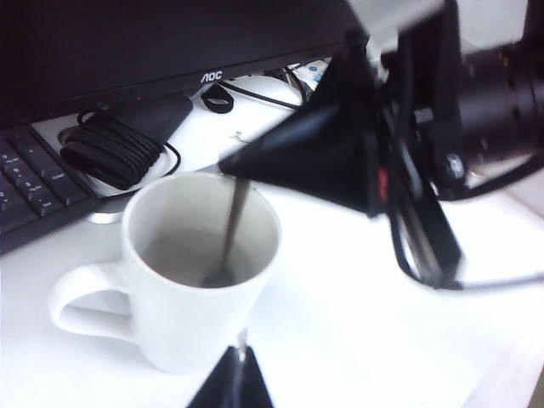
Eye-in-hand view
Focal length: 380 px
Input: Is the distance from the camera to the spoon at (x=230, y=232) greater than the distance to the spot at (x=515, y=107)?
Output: Yes
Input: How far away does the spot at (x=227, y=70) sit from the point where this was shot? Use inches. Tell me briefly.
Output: It's 15 inches away.
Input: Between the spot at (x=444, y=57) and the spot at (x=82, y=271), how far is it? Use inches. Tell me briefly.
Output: 7 inches
